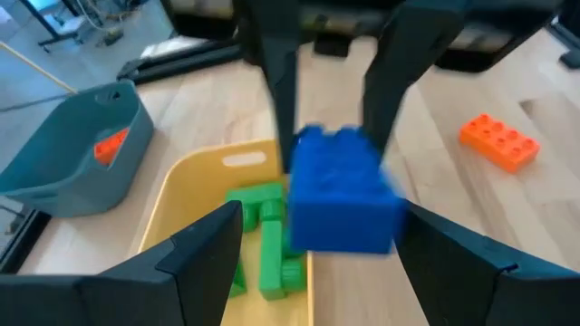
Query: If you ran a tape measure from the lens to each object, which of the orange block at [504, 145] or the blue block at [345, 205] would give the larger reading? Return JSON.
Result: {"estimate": "the orange block"}
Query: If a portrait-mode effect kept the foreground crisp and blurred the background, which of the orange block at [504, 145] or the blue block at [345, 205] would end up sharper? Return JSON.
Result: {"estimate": "the blue block"}
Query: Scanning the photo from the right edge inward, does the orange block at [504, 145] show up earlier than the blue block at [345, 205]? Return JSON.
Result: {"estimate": "yes"}
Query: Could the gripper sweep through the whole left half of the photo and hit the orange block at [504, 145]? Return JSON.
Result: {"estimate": "no"}
